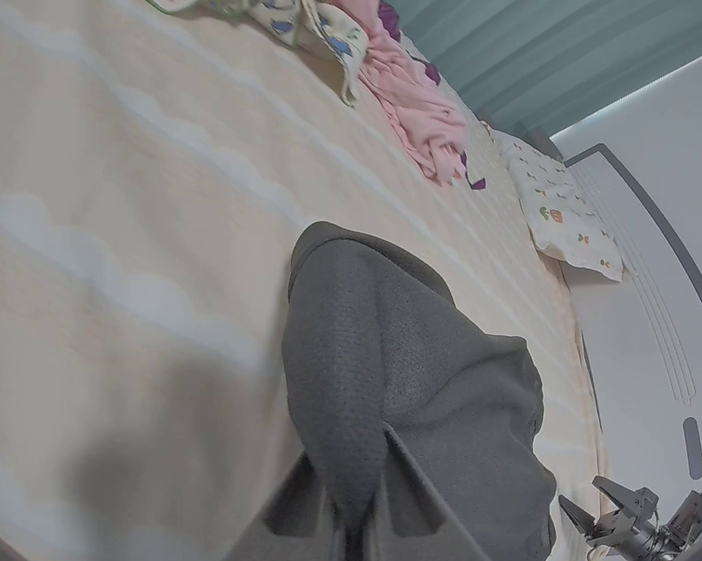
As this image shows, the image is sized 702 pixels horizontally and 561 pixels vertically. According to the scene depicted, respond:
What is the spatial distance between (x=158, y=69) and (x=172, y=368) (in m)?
0.154

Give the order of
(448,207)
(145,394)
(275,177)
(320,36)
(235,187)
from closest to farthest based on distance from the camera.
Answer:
(145,394) → (235,187) → (275,177) → (320,36) → (448,207)

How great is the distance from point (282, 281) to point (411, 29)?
60.52 inches

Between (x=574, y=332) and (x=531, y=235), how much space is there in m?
0.339

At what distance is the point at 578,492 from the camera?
367 mm

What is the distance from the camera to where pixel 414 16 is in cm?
101.6

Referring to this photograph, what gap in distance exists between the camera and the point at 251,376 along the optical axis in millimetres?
105

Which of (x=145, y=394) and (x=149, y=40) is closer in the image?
(x=145, y=394)

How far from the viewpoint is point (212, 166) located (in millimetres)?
123

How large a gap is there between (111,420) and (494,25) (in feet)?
5.503

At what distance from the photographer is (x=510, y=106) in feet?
4.214

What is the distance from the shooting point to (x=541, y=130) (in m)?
1.293

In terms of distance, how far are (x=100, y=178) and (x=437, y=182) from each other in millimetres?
334

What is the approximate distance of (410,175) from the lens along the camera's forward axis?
27.9 cm

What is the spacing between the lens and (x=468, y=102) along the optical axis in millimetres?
1321

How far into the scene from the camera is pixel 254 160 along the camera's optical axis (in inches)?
5.60

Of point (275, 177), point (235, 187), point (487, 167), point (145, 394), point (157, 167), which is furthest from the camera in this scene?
point (487, 167)

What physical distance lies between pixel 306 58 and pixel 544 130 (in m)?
1.693

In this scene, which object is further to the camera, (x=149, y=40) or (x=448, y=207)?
(x=448, y=207)

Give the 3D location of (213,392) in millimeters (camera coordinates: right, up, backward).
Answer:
(-49, -40, -93)

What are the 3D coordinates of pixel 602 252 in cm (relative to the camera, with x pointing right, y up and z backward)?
(77.3, 8.3, -70.9)

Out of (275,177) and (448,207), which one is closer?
(275,177)

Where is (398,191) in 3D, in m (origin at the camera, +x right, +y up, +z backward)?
(0.042, 0.079, -0.245)
